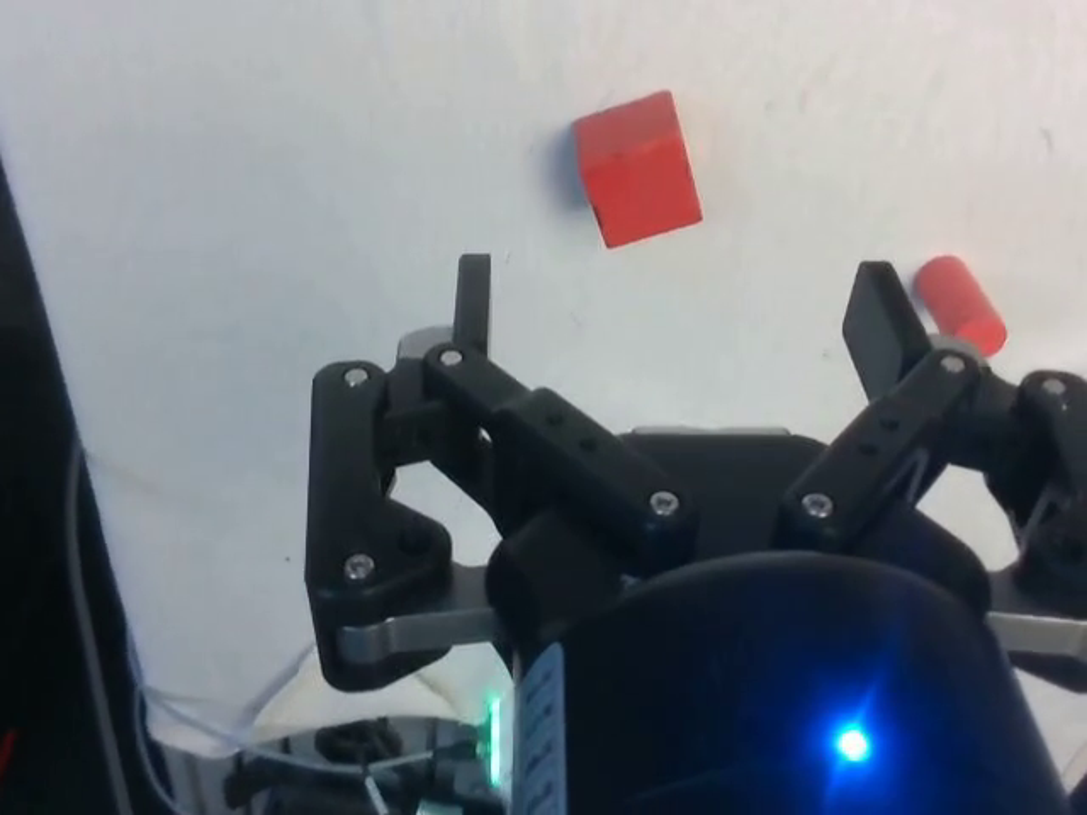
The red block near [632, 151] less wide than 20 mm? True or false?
False.

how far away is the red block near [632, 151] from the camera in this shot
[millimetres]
The depth is 475 mm.

